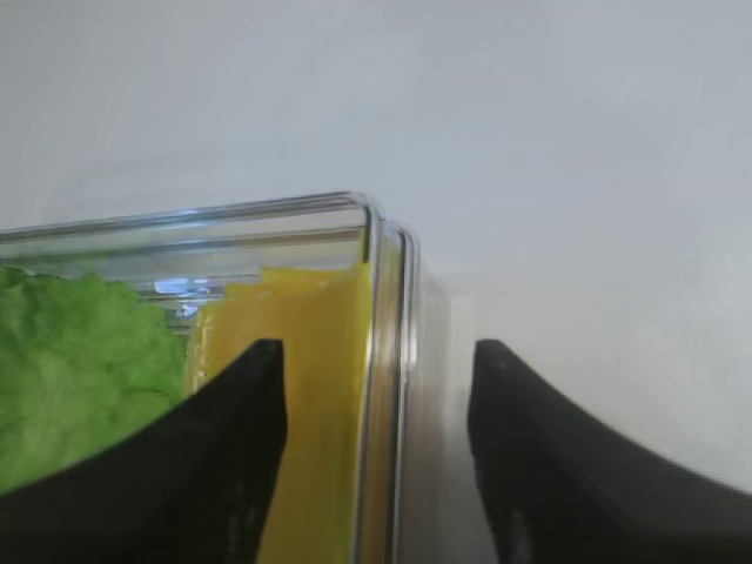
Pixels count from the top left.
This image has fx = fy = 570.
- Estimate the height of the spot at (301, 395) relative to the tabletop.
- about 5.4 centimetres
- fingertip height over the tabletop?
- about 7.9 centimetres
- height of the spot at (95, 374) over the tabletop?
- about 3.5 centimetres
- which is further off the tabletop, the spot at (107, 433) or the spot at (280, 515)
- the spot at (280, 515)
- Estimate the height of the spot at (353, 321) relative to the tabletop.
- about 6.4 centimetres
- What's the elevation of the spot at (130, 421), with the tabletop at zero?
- about 3.2 centimetres
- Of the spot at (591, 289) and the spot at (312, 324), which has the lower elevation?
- the spot at (591, 289)
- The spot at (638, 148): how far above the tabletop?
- about 0.0 centimetres
